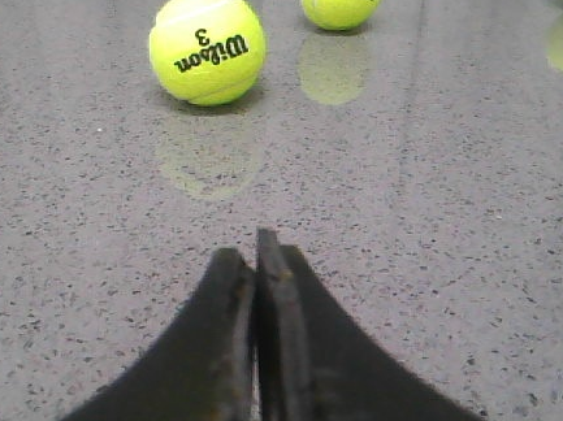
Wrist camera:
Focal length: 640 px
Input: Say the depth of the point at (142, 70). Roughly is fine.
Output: around 45 cm
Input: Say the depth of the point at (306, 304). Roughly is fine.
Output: around 10 cm
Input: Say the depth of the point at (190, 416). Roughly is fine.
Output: around 7 cm
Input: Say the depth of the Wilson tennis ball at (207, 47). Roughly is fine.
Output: around 35 cm
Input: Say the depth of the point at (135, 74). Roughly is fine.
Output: around 44 cm
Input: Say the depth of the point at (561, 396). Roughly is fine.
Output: around 20 cm
